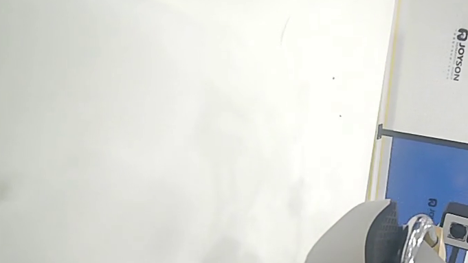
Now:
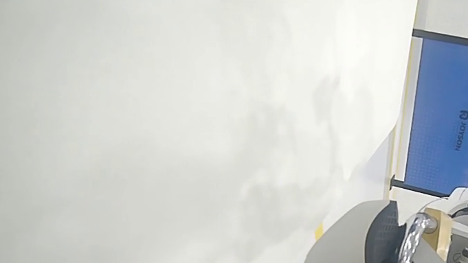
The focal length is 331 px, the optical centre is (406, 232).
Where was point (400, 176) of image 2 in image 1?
hidden
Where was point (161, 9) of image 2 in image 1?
[147, 169]
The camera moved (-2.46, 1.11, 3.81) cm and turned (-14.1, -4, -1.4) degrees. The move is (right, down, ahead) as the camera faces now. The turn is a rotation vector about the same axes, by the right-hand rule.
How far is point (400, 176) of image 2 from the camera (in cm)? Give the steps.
Match in image 1: hidden, so can't triangulate
Depth: about 360.1 cm
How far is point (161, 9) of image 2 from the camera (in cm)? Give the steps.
Match in image 1: (147, 169)
Lens distortion: too large to triangulate
Depth: about 11.8 cm
